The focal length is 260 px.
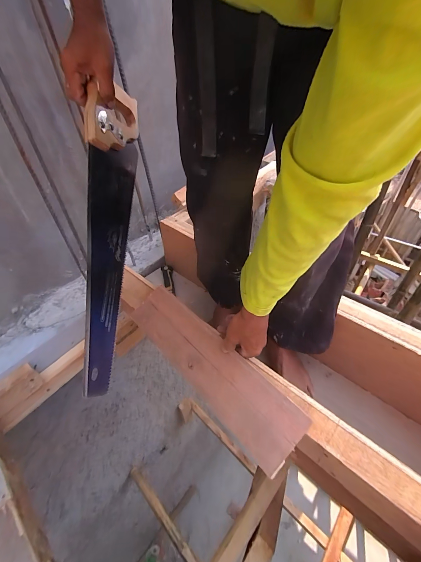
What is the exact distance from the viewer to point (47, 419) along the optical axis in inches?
35.22

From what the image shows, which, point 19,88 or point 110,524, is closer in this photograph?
point 19,88

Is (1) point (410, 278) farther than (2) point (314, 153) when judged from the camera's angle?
Yes

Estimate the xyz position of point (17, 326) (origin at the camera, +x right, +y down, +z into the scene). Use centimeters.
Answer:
(-61.5, 14.3, 81.9)

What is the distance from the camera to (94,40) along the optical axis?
0.38 m

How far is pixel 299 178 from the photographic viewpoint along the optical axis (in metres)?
0.24

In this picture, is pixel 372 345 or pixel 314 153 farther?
pixel 372 345

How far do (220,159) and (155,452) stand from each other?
2066 millimetres

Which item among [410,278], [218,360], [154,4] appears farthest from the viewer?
[410,278]

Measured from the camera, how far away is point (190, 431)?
221.2cm

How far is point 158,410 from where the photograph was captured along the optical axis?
156.2 centimetres

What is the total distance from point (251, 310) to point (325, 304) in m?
0.24

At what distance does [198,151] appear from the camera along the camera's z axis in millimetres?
415

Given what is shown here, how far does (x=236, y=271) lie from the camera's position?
0.60 meters

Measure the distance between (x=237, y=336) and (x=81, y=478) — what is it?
1333mm

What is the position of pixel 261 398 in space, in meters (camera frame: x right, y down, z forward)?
(0.084, 0.194, 0.432)

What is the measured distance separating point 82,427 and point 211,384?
0.92 meters

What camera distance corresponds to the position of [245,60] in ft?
1.15

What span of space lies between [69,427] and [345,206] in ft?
3.98

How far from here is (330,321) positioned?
0.55 metres

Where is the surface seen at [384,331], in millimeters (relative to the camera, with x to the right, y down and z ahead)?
(352, 101, 526)

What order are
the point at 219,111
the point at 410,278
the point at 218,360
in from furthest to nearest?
the point at 410,278 > the point at 218,360 > the point at 219,111

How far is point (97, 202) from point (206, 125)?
0.20 metres
